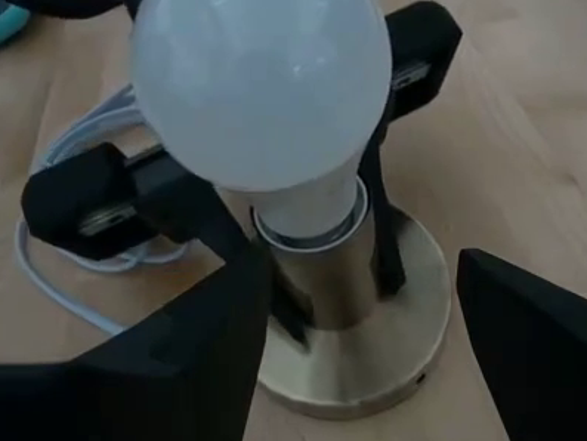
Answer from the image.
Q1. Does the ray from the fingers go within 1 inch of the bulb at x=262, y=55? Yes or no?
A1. No.

